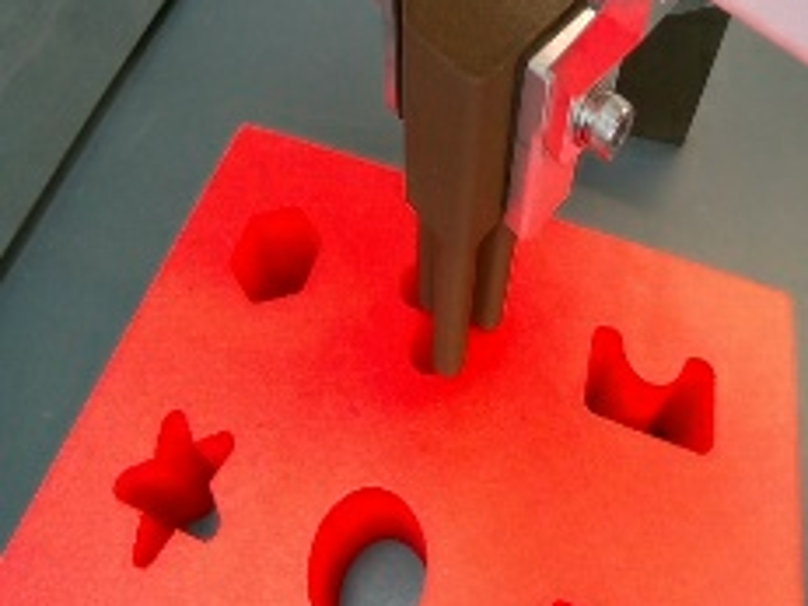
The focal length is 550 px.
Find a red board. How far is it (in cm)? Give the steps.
Location: (246, 362)
Edges: (82, 411), (795, 411)
Apparent span = 795 - 82 = 713 px
Real span ≈ 24.2 cm
Depth = focal length * real span / apparent span = 550 * 24.2 / 713 = 18.7 cm
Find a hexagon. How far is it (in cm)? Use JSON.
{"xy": [278, 246], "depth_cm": 23.4}
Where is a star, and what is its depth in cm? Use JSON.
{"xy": [169, 478], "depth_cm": 19.1}
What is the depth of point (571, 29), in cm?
11.7
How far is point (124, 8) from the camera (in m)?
0.336
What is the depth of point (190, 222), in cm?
22.2
